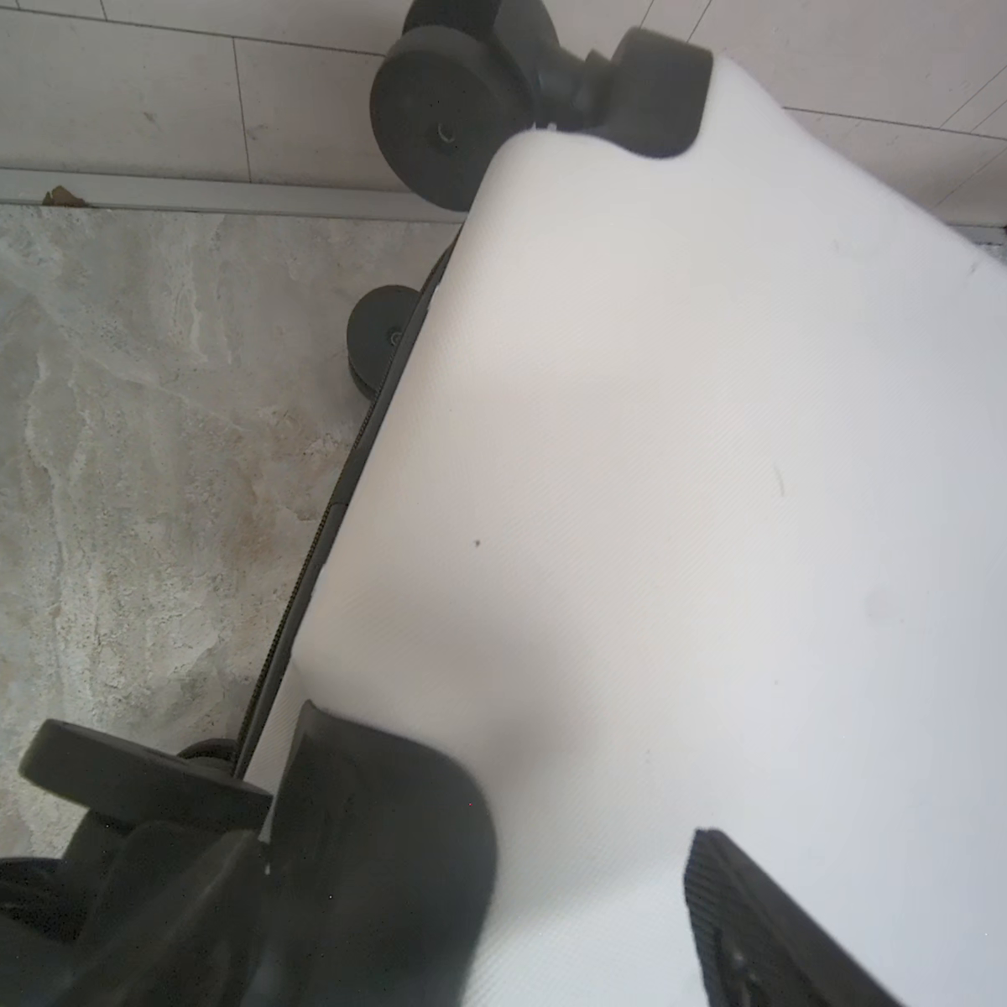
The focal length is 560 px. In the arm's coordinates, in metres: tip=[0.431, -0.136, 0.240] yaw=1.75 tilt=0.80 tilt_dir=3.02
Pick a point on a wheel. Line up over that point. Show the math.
Wheel: at (449, 102)
Spot straight below the gripper: (453, 813)
Offset right in the picture: about 0.000 m
Offset up in the picture: about 0.194 m
Picture right, in the arm's axes = (cos(yaw), sin(yaw)) = (cos(1.75), sin(1.75)) = (-0.178, 0.984)
Picture up, in the arm's axes = (-sin(yaw), cos(yaw)) = (-0.984, -0.178)
Move = offset right * picture right + offset up * picture up = 0.000 * (-0.178, 0.984) + 0.194 * (-0.984, -0.178) = (-0.191, -0.035) m
Target = tip + move = (0.431, -0.136) + (-0.191, -0.035) = (0.240, -0.171) m
Distance to move = sqrt((-0.191)^2 + (-0.035)^2) = 0.194 m
Lined up to begin with (within 0.02 m)? 0.194 >= 0.02, so no
